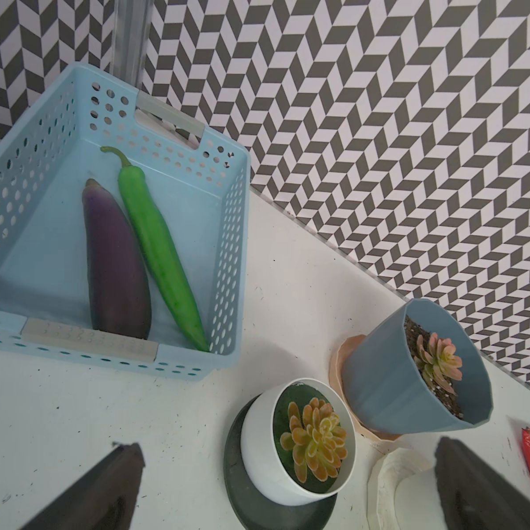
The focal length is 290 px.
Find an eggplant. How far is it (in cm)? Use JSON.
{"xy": [119, 289], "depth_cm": 28.7}
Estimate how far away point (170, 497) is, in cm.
25.8
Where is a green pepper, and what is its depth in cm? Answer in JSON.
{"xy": [145, 216], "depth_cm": 35.6}
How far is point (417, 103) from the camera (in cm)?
39.5
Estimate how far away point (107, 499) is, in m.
0.075
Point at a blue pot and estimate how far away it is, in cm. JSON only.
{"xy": [393, 402], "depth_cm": 32.1}
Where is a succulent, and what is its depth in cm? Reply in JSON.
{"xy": [313, 438], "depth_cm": 26.4}
